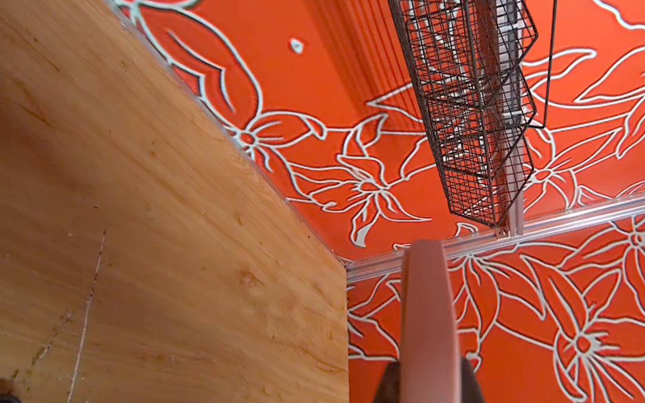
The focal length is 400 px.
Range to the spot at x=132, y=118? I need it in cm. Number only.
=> 42.2
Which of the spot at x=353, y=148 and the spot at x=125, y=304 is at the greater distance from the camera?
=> spot at x=353, y=148
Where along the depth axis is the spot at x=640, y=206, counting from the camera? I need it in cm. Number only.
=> 74.8
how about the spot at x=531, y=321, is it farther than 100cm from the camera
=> nope
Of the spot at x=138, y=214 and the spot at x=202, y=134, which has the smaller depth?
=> spot at x=138, y=214
